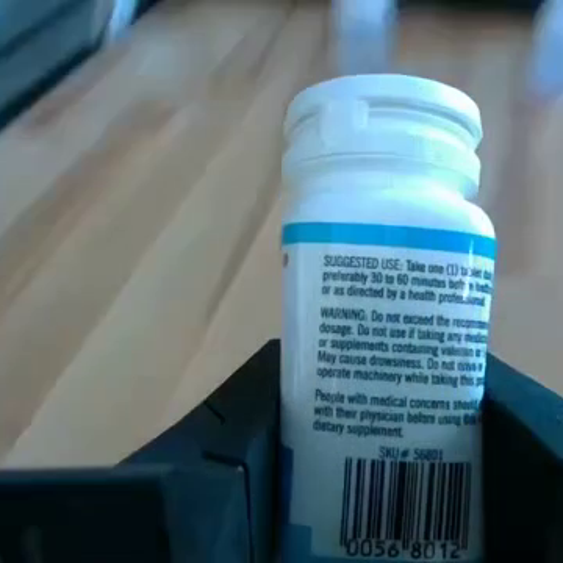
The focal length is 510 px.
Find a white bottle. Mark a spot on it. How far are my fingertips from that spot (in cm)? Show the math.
Where the fingertips would meet: pixel (381, 369), depth ≈ 10.9 cm
White bottle: pixel (388, 236), depth ≈ 7.4 cm
Ahead = object depth - fingertip depth = 7.4 - 10.9 = -3.5 cm
Right of the fingertips ≈ -0.2 cm
Down from the fingertips ≈ -2.5 cm
Total distance = √(ahead² + right² + down²) = √((-3.5)² + (-0.2)² + (-2.5)²) = 4.3 cm
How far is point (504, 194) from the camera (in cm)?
26.9
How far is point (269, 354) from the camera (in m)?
0.096
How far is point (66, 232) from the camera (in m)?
0.256
